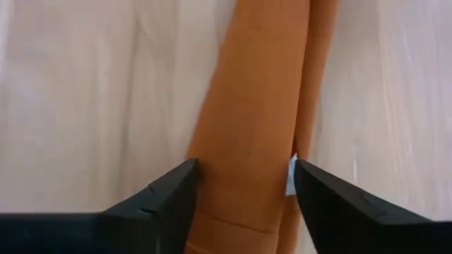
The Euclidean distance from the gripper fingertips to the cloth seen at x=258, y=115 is 0.031 m.
